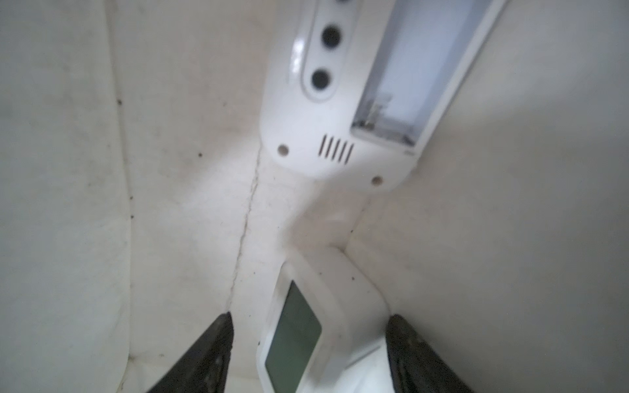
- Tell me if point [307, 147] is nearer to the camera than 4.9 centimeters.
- no
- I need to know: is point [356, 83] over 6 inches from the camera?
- no
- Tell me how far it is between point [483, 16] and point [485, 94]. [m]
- 0.019 meters
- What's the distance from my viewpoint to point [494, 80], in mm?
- 63 millimeters
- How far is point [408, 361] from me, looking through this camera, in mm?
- 74 millimeters
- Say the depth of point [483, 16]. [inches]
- 2.4 inches
